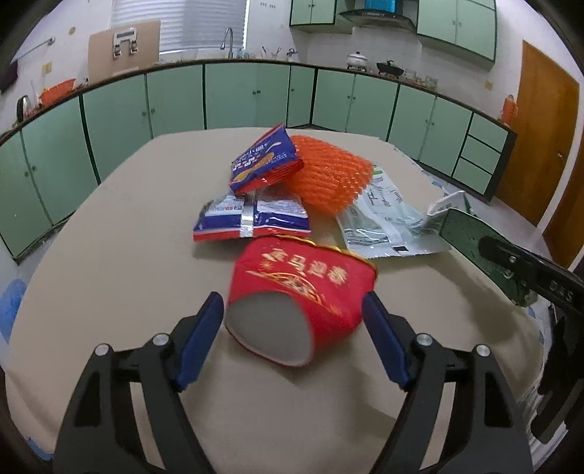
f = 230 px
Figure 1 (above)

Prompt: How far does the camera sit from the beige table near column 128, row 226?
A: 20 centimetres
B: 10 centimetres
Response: A: 20 centimetres

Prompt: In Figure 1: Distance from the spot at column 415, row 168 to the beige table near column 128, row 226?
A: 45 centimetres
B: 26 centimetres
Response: A: 45 centimetres

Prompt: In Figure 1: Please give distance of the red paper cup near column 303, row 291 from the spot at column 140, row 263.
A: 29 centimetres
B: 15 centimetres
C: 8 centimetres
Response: B: 15 centimetres

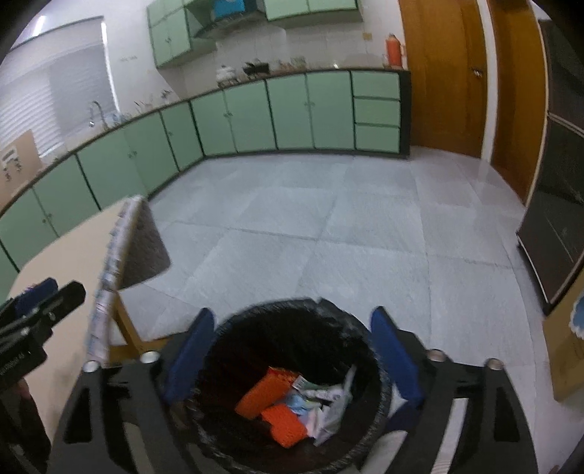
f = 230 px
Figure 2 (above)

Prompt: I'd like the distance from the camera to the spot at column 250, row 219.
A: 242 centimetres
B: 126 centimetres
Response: B: 126 centimetres

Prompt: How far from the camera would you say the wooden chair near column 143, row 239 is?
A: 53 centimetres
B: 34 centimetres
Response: A: 53 centimetres

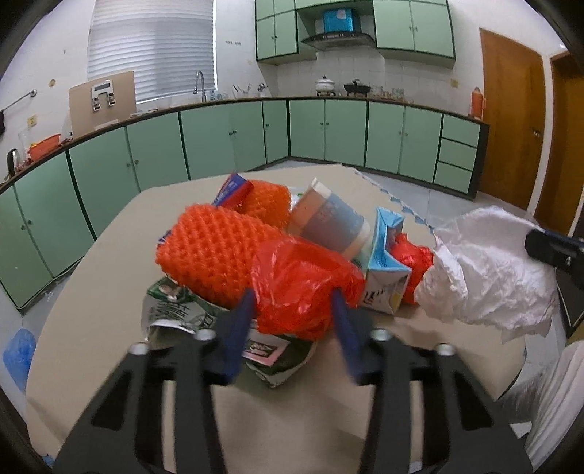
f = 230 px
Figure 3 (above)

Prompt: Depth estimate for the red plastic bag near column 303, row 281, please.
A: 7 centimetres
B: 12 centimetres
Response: B: 12 centimetres

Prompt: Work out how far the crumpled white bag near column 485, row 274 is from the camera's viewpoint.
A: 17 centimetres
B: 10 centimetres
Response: B: 10 centimetres

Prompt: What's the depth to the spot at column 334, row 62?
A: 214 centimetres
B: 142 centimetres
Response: A: 214 centimetres

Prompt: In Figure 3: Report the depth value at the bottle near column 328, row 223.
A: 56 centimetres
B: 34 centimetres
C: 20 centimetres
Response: C: 20 centimetres

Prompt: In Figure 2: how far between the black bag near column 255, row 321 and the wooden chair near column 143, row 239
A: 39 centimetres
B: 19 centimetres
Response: A: 39 centimetres

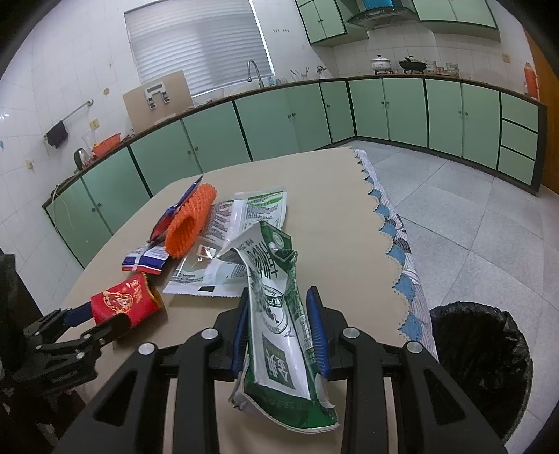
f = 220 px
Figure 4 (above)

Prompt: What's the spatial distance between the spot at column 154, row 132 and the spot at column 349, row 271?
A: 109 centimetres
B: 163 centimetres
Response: B: 163 centimetres

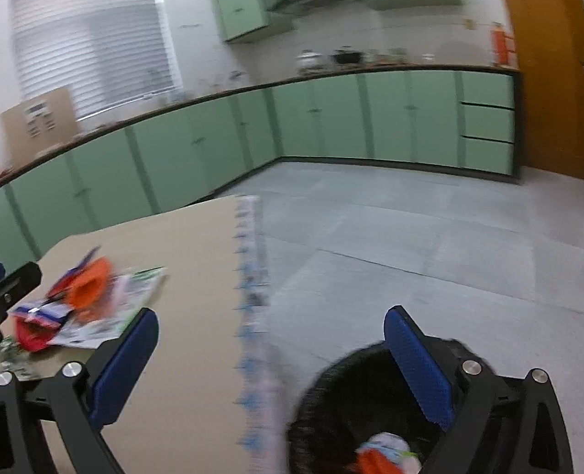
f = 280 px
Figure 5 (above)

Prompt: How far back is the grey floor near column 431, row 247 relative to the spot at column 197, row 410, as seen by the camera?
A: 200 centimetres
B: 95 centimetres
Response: B: 95 centimetres

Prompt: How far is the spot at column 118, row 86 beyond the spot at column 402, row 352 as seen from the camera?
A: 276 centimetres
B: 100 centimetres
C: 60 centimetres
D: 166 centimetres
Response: D: 166 centimetres

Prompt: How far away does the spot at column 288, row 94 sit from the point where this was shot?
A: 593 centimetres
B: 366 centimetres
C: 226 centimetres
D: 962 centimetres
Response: C: 226 centimetres

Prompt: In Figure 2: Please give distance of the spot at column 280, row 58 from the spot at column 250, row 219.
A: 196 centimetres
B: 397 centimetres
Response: A: 196 centimetres

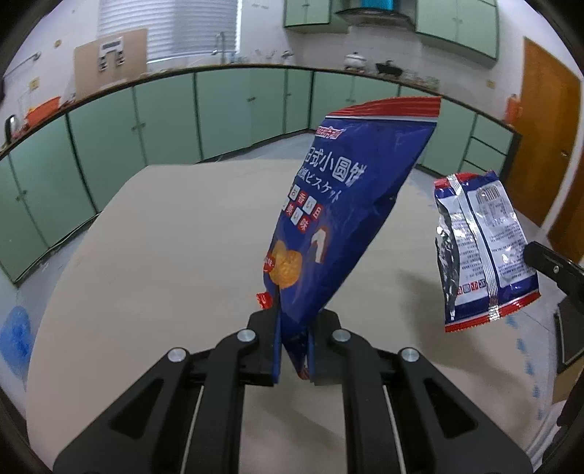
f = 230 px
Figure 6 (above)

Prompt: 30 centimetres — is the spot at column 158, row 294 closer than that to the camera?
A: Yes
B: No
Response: A: Yes

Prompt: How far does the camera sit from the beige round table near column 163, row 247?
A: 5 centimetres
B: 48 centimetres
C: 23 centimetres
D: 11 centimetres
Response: C: 23 centimetres

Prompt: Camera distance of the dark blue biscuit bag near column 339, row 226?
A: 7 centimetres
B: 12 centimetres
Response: A: 7 centimetres

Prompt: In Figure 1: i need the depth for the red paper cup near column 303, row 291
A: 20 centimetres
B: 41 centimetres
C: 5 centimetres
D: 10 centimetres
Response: D: 10 centimetres

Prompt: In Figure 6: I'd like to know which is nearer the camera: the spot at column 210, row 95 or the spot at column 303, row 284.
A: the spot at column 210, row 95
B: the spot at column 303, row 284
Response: B: the spot at column 303, row 284

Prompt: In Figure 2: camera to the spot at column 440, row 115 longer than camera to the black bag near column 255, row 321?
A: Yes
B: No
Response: A: Yes

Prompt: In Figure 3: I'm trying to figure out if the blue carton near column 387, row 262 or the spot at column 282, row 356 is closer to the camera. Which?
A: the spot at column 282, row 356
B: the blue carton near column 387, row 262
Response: A: the spot at column 282, row 356

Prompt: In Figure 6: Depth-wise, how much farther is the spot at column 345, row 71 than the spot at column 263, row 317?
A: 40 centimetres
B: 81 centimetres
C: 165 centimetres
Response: C: 165 centimetres

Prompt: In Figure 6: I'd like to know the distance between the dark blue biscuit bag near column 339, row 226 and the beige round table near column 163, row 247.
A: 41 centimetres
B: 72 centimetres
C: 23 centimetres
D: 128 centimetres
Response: C: 23 centimetres

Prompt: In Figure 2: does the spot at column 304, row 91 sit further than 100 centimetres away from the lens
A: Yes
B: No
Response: A: Yes

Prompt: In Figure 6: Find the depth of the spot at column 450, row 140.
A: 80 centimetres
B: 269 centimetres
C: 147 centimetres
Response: C: 147 centimetres

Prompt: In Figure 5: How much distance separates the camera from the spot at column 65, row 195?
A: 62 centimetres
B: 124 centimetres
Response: B: 124 centimetres

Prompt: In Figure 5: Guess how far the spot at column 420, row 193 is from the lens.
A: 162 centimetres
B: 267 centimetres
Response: A: 162 centimetres

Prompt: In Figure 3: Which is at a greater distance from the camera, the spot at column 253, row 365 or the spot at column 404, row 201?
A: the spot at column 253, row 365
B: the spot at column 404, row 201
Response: B: the spot at column 404, row 201

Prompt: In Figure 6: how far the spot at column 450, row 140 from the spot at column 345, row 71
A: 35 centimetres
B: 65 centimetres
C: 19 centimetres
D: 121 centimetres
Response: D: 121 centimetres

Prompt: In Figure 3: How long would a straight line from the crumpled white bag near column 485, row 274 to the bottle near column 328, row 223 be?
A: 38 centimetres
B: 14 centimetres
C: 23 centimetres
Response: B: 14 centimetres

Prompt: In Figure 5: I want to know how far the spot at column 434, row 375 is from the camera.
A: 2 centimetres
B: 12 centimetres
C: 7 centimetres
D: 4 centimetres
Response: C: 7 centimetres

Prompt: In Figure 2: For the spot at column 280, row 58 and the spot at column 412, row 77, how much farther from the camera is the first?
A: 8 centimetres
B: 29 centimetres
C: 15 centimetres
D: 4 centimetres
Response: B: 29 centimetres

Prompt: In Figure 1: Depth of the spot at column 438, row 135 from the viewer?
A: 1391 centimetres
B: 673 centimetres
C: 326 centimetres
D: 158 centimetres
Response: D: 158 centimetres

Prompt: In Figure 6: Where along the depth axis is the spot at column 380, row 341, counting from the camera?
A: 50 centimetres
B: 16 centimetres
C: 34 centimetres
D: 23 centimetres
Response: B: 16 centimetres

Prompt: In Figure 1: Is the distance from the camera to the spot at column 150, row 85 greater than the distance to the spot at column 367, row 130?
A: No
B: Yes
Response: A: No

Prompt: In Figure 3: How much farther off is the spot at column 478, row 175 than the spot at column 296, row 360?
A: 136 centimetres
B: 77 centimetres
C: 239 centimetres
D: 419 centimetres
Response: A: 136 centimetres

